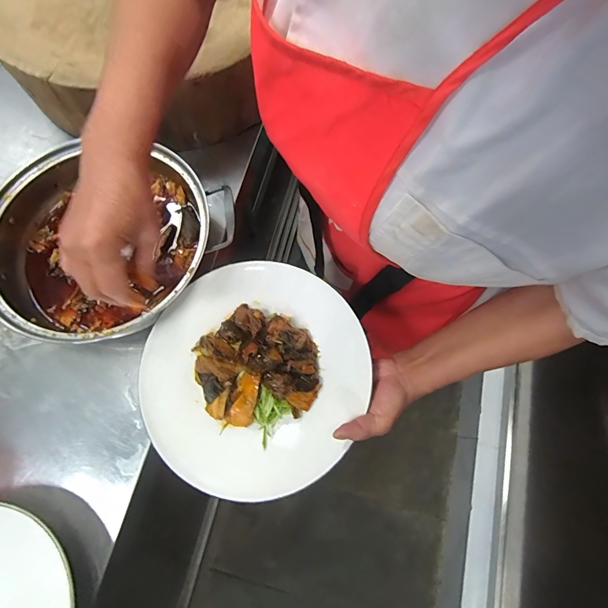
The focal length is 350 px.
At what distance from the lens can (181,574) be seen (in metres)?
0.828

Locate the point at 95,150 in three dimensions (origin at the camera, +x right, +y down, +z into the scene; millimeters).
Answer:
(-172, -127, 292)

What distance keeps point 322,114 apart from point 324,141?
1.8 cm

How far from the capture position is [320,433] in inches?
15.31

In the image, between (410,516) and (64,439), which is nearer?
(64,439)

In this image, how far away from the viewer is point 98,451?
1.357 ft

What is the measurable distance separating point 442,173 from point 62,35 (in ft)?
1.883

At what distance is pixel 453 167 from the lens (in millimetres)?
193

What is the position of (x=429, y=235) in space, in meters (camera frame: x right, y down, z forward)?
(0.081, -0.044, 0.227)

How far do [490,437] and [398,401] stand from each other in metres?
0.797

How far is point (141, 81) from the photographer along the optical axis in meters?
0.295

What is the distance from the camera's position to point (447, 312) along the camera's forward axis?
1.623 feet

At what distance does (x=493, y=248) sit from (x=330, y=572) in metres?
1.132

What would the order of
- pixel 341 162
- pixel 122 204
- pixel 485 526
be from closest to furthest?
pixel 341 162
pixel 122 204
pixel 485 526

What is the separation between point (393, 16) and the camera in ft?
0.535

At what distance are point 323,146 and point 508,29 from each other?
0.390ft

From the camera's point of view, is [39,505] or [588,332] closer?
[588,332]

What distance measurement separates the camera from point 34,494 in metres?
0.396

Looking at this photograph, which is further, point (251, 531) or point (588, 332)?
point (251, 531)

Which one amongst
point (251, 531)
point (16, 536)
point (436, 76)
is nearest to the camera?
point (436, 76)

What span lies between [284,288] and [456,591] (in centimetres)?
97.4

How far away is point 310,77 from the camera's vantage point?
21.0 cm

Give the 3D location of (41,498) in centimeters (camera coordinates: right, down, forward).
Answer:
(-29.4, 21.8, 39.6)
